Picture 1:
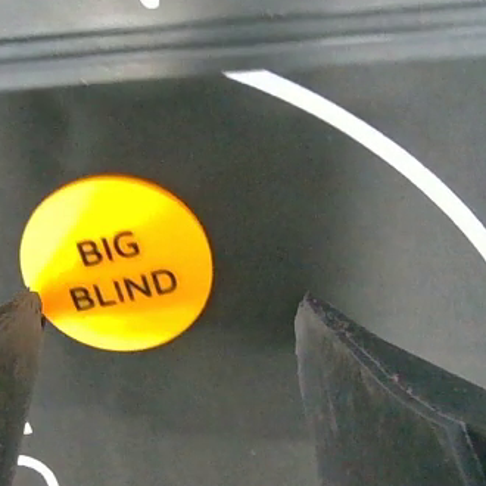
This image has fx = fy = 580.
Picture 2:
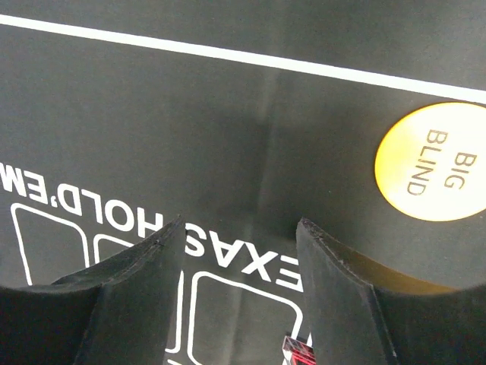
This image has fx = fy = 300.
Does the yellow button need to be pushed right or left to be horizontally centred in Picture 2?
left

